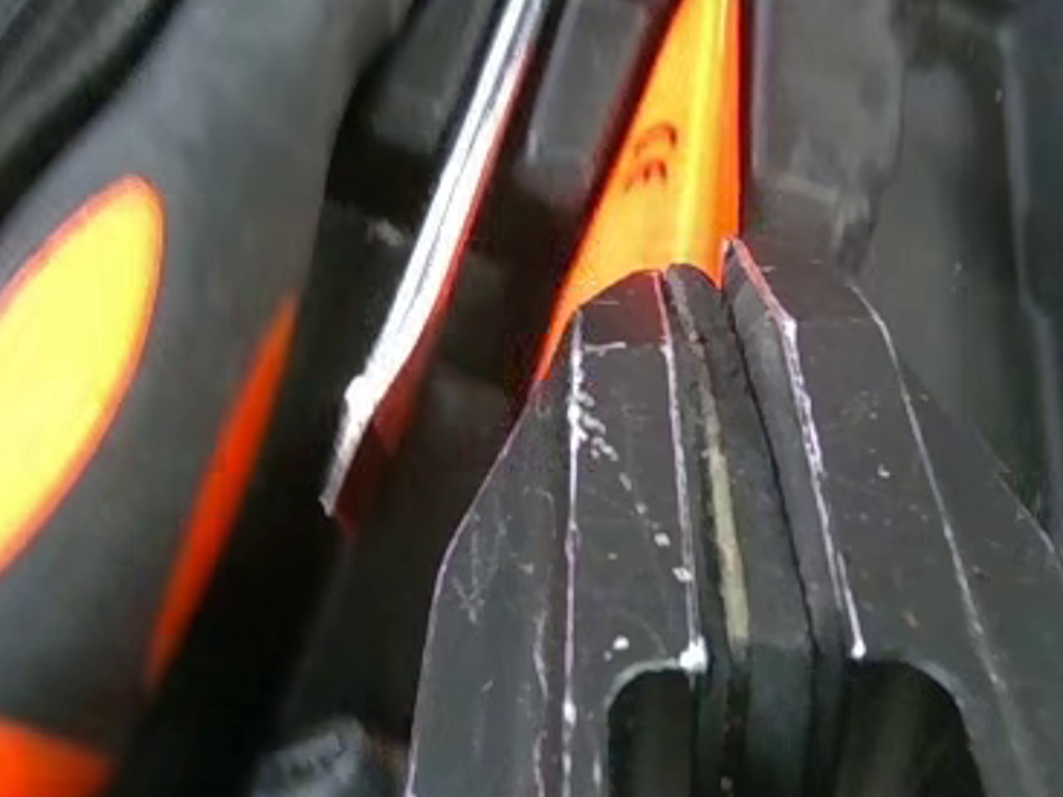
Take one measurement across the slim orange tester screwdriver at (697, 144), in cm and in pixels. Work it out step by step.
True size ≈ 1.3 cm
Edge pixels: (633, 119), (746, 163)
Size in the image = sqrt((746 - 633)^2 + (163 - 119)^2) = 121 px
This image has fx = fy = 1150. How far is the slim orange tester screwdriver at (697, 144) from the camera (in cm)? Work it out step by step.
Distance from the camera = focal length * true size / size in the image = 1150 * 1.3 / 121 = 12.4 cm
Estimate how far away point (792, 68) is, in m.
0.13
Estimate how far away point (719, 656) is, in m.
0.06
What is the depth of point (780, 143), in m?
0.12
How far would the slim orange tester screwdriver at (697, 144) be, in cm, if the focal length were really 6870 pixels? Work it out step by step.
Distance from the camera = focal length * true size / size in the image = 6870 * 1.3 / 121 = 73.8 cm
